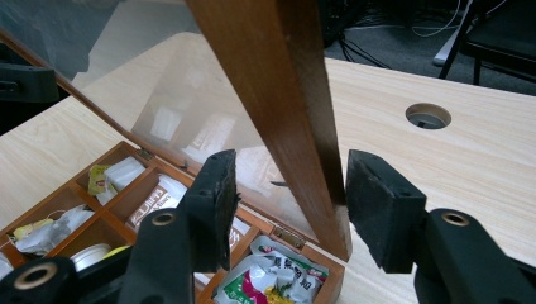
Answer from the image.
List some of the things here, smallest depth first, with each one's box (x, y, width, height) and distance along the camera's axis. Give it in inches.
- green snack packet: [214, 256, 59, 48]; 7.1 in
- green snack packet: [250, 236, 79, 46]; 7.8 in
- white round container: [71, 243, 40, 28]; 8.5 in
- white tea bag: [15, 205, 79, 50]; 8.7 in
- yellow tea bag: [14, 218, 39, 23]; 9.4 in
- white tea bag: [128, 175, 59, 56]; 10.1 in
- white tea bag: [105, 156, 40, 35]; 10.6 in
- black chair: [439, 0, 97, 85]; 31.1 in

